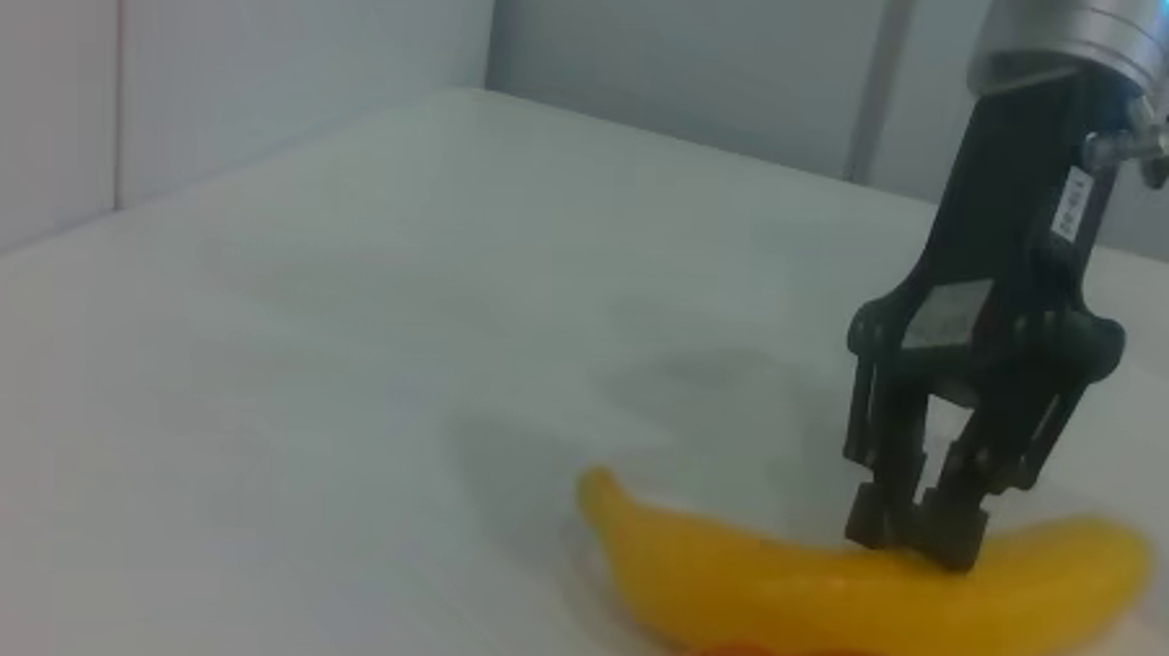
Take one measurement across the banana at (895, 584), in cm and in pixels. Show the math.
Real size ≈ 15.7 cm
Edges: (608, 556), (1127, 608)
Size in the image = √((1127 - 608)² + (608 - 556)²) = 522 px
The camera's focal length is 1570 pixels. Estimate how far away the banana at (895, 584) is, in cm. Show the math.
Distance from the camera = focal length · real size / size in the image = 1570 · 15.7 / 522 = 47.2 cm
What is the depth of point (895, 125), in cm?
90.6
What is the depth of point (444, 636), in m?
0.444
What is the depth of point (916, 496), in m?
0.517
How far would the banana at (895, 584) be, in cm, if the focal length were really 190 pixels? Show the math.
Distance from the camera = focal length · real size / size in the image = 190 · 15.7 / 522 = 5.7 cm
